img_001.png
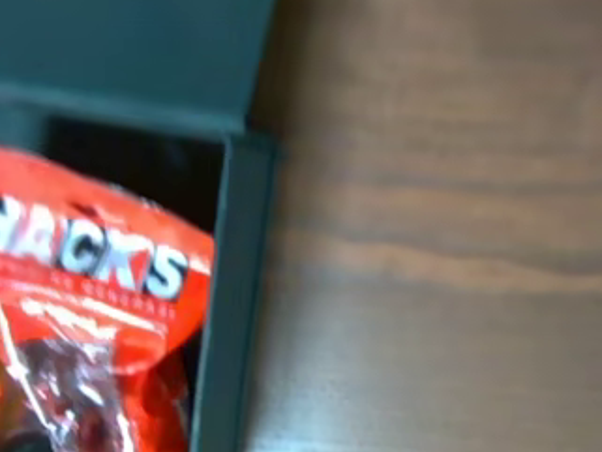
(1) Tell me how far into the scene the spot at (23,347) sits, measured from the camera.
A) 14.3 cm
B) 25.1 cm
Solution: B)
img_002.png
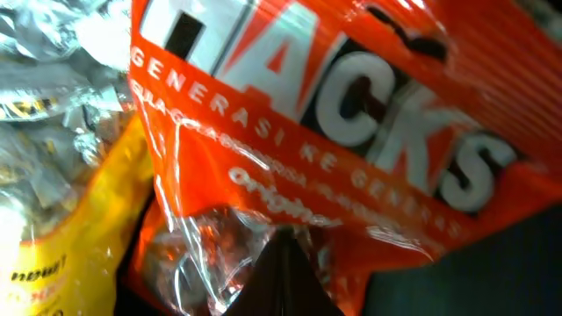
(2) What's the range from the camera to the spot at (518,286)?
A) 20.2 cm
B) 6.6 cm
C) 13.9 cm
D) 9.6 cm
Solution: C)
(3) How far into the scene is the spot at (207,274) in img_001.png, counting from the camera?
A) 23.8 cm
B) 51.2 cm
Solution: A)
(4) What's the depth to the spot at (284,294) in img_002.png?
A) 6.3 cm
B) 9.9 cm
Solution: A)
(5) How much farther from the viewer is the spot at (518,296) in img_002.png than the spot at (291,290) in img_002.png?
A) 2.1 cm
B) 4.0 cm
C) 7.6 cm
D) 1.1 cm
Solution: C)
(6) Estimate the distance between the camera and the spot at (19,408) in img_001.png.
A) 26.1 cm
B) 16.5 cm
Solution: A)
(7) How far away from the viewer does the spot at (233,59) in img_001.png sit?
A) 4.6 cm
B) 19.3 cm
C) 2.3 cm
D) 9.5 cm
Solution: B)
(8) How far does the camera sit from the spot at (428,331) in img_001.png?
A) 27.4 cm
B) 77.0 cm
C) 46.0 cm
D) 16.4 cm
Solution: A)
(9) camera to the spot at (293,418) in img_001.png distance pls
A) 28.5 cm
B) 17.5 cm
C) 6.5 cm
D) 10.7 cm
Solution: A)
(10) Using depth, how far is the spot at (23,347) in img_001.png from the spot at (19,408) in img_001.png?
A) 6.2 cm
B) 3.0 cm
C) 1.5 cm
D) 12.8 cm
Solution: B)
